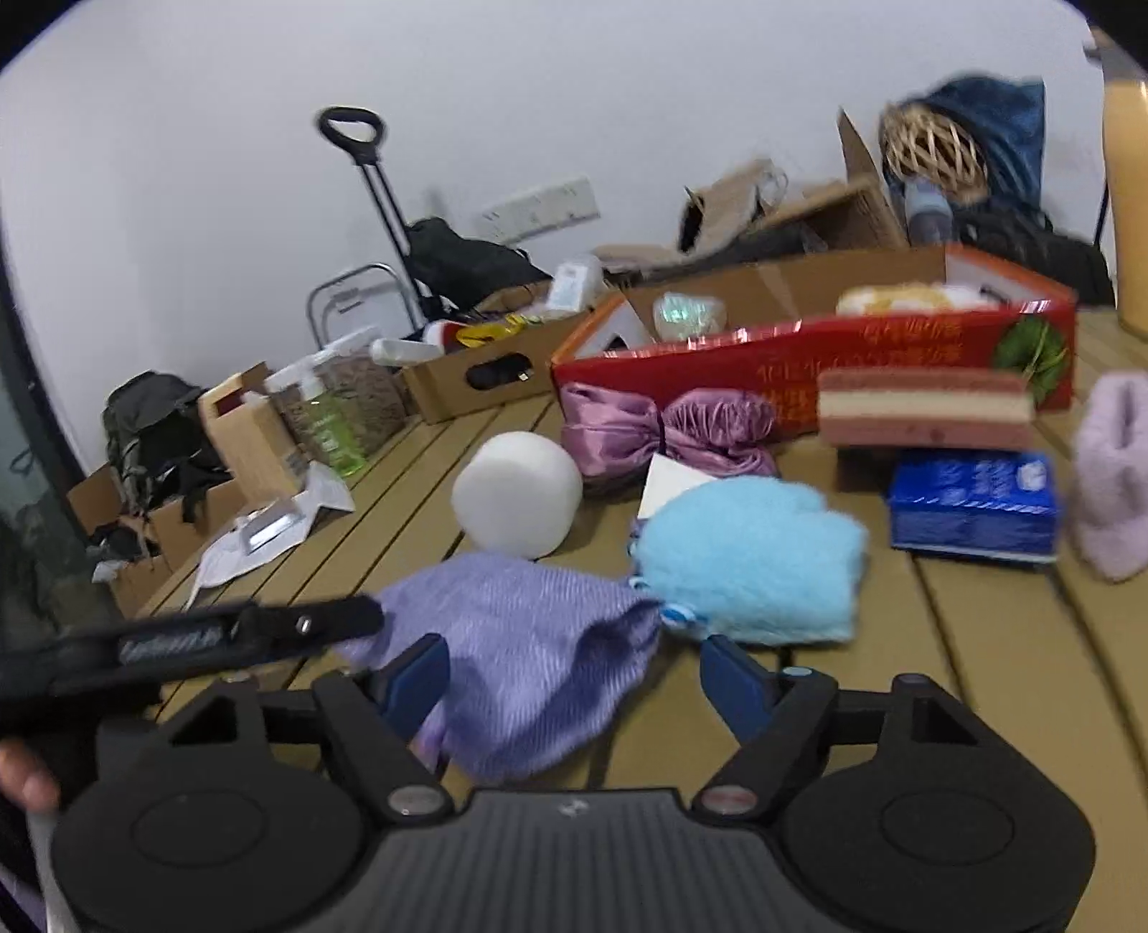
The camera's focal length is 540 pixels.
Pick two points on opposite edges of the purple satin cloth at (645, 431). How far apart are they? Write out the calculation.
Real size ≈ 10.6 cm
Opposite edges: (562, 431), (769, 431)
Size in the image = 769 - 562 = 207 px
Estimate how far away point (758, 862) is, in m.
0.04
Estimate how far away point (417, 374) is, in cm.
51.3
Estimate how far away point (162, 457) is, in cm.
108.9
